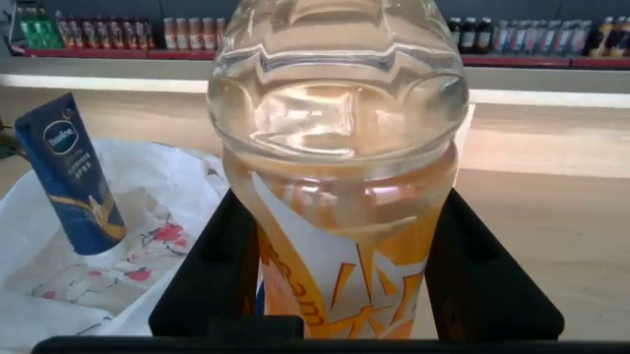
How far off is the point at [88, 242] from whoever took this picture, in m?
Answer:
The range from the camera to the point at [88, 242] is 0.348 metres.
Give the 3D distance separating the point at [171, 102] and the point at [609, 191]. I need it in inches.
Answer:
The direct distance between the point at [171, 102] and the point at [609, 191] works out to 29.8 inches.
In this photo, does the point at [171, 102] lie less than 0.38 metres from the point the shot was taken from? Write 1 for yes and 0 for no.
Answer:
0
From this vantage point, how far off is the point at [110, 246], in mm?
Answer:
In this image, the depth of the point at [110, 246] is roughly 368 millimetres.
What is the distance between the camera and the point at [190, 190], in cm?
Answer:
The point at [190, 190] sits 43.9 centimetres from the camera.
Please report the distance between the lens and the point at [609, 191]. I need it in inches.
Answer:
The point at [609, 191] is at a depth of 20.4 inches.
